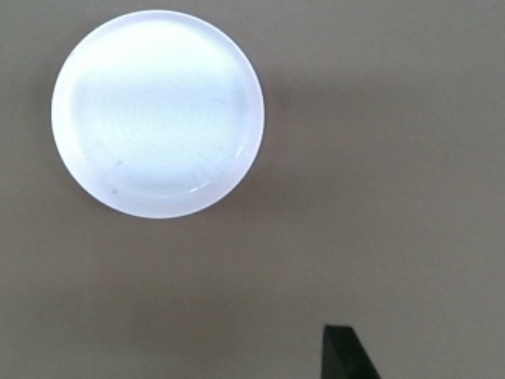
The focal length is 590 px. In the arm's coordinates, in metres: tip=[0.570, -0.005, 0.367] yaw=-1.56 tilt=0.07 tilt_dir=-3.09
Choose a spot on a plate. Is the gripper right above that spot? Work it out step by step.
Plate: at (158, 101)
Going straight down, the gripper lands at: (176, 115)
Gap right in the image ≈ -0.016 m
Gap up in the image ≈ 0.013 m
Image right, in the arm's axes = (cos(yaw), sin(yaw)) = (cos(-1.56), sin(-1.56)) = (0.011, -1.000)
Image up, in the arm's axes = (-sin(yaw), cos(yaw)) = (1.000, 0.011)
Move = gap right * image right + gap up * image up = -0.016 * (0.011, -1.000) + 0.013 * (1.000, 0.011) = (0.013, 0.016) m
Target = tip + move = (0.570, -0.005) + (0.013, 0.016) = (0.583, 0.011) m
Length of the move = sqrt(0.013^2 + 0.016^2) = 0.021 m
Lined up (within 0.02 m)? 0.021 >= 0.02, so no
